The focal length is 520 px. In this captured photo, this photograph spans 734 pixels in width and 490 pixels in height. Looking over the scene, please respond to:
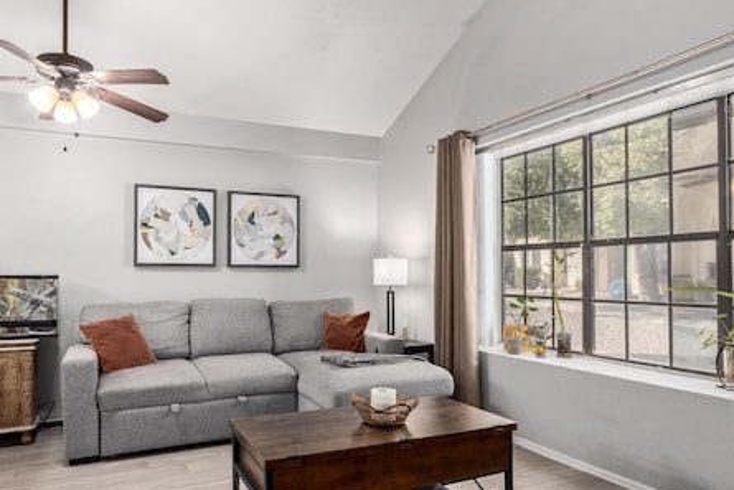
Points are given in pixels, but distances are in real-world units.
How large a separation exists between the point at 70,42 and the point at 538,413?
3933 millimetres

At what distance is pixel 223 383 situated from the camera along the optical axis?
11.1ft

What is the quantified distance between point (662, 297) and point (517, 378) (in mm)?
1003

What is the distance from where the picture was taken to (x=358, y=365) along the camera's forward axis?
358cm

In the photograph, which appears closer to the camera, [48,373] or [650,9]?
[650,9]

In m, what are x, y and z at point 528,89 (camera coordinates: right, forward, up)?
(1.03, 3.56, 1.00)

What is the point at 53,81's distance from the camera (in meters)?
2.36

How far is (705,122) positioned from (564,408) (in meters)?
1.77

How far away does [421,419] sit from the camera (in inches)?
89.9

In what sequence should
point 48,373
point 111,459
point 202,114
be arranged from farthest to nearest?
point 202,114
point 48,373
point 111,459

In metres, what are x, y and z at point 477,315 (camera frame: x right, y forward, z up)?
(0.81, 4.00, -0.54)

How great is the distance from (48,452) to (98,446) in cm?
44

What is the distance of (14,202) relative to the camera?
147 inches

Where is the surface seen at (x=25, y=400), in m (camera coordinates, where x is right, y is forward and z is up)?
(-2.28, 3.23, -1.03)

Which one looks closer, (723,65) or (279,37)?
(723,65)

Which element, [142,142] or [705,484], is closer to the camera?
[705,484]

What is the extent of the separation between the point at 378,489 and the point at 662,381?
5.66ft

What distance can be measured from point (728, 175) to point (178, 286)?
3820 millimetres

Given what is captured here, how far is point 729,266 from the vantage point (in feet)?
9.38

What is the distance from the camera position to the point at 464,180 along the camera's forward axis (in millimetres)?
3938

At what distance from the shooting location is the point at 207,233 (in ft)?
14.5

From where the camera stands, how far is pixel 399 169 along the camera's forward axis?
4.97 m

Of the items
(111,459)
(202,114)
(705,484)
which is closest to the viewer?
(705,484)
